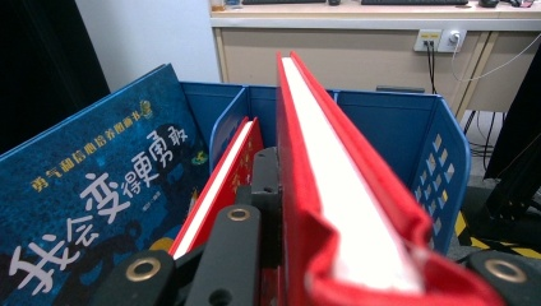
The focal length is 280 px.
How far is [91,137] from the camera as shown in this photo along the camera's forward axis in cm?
18.9

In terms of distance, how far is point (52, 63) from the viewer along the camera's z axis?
4.188 ft

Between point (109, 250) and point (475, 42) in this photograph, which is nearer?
point (109, 250)

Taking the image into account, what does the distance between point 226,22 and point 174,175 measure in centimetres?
123.6

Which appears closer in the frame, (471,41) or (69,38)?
(471,41)

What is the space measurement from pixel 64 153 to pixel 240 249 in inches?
6.51

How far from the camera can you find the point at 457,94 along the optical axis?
1254mm

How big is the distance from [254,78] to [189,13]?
0.439 meters

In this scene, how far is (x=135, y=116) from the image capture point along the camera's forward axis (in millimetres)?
223

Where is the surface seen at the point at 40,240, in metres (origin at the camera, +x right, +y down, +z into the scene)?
(-0.134, 0.051, 0.161)

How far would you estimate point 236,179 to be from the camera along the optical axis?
20.9 centimetres

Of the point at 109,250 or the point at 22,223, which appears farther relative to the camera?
the point at 109,250

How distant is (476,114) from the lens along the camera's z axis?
1422mm

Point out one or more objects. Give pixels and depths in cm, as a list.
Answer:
- rack [408, 128]: 24.2 cm

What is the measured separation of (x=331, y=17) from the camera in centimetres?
119.0

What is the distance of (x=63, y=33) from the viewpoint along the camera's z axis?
1.255 metres

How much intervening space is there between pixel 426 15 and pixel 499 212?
860 millimetres

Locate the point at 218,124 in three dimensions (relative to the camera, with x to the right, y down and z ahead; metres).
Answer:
(-0.037, -0.021, 0.204)
